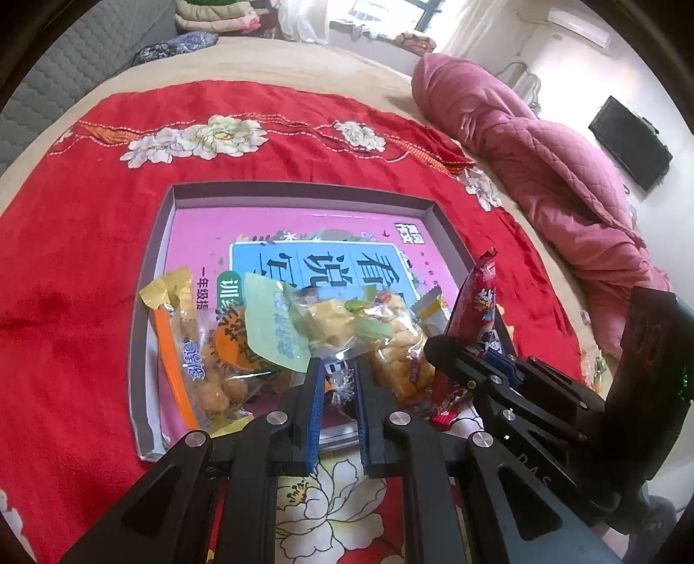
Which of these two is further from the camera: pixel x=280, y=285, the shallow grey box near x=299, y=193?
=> the shallow grey box near x=299, y=193
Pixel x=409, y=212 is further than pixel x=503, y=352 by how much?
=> 3 in
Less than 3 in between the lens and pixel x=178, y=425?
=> no
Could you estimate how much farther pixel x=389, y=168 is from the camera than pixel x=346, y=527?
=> 9 in
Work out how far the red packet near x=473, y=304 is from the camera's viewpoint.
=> 5 in
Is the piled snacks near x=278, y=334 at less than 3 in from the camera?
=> no
